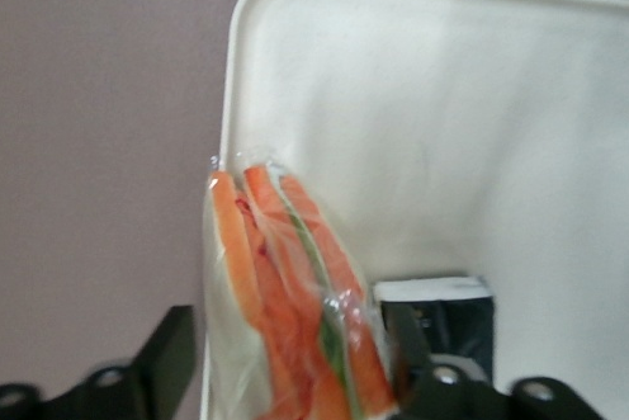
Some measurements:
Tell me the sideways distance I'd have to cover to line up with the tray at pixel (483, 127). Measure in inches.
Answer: Right by 3.3 inches
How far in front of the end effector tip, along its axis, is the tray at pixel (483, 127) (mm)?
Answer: 79 millimetres
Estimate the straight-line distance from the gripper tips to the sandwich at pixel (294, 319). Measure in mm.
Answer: 2 millimetres
